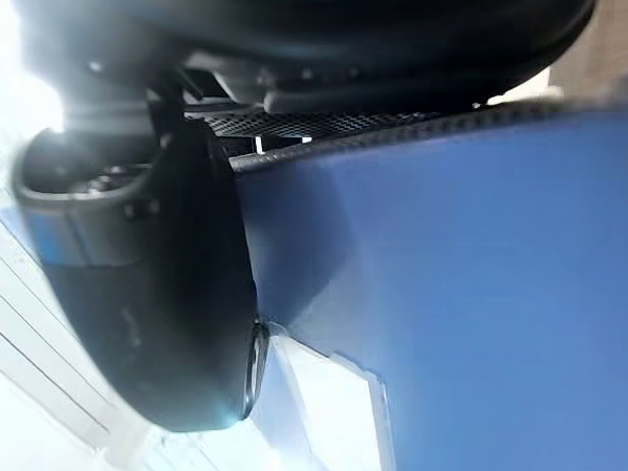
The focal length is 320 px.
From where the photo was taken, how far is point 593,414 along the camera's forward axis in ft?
0.21

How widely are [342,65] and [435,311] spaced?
53 mm

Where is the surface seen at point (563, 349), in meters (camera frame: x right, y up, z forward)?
(0.048, -0.022, 0.061)

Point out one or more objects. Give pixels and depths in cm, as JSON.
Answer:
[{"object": "folder", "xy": [481, 293], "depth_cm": 6.2}]

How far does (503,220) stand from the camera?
5.2 centimetres

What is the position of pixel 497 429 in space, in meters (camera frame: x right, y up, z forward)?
(0.045, -0.048, 0.078)

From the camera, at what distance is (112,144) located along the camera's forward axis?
0.05m

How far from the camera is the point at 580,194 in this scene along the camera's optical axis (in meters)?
0.04

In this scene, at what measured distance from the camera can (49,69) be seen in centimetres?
4.3

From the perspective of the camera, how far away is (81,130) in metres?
0.05

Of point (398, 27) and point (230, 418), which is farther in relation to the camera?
point (230, 418)

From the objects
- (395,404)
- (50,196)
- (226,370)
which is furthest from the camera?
(395,404)

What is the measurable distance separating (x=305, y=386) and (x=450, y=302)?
6.9 centimetres

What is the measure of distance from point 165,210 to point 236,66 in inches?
0.95

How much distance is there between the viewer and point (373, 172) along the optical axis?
61 millimetres

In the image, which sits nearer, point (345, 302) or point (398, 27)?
point (398, 27)

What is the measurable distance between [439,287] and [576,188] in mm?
33

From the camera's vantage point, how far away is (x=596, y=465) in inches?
2.63
